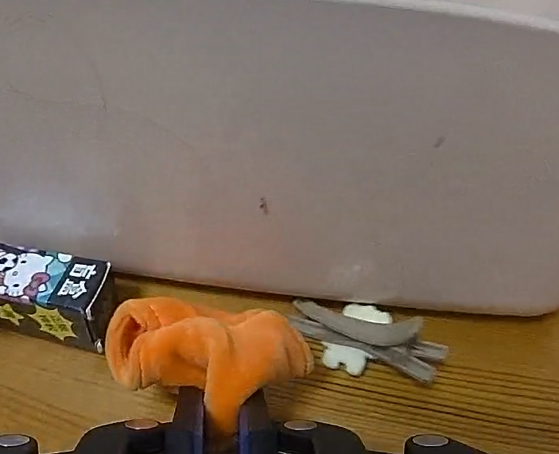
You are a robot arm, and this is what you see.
The distance from the camera to the spot at (423, 370) comes out to 19.2 cm.
The spot at (340, 254) has a depth from the camera of 18.4 cm.
The distance separating the spot at (426, 83) and the spot at (340, 254) is roughly 6.5 cm.
From where the picture was taken, the spot at (273, 341) is about 14.1 cm away.
From the look of it, the spot at (426, 83) is 13.9 cm from the camera.
The distance from the camera to the spot at (494, 370) comes out to 20.1 cm.
